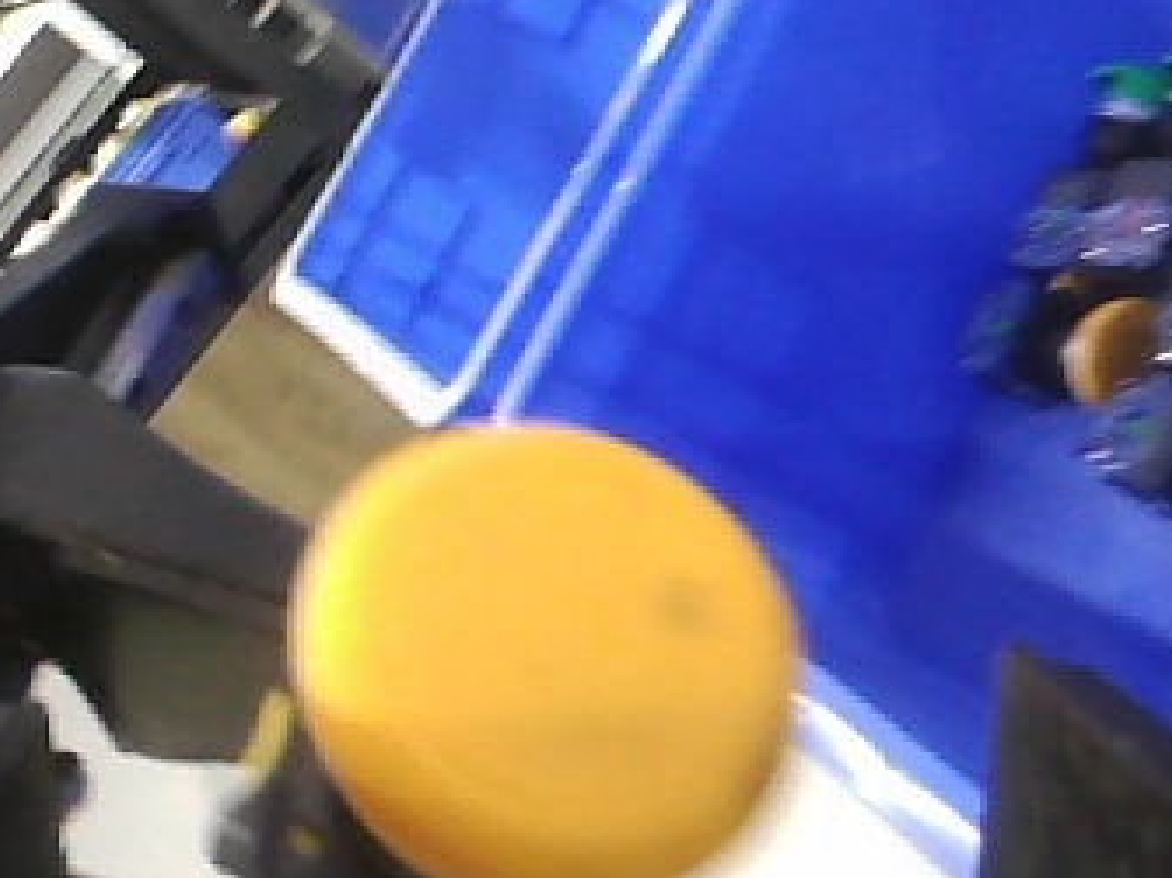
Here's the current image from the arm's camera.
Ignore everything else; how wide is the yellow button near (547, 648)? About 3.7 cm.
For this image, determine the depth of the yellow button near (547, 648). About 12.4 cm.
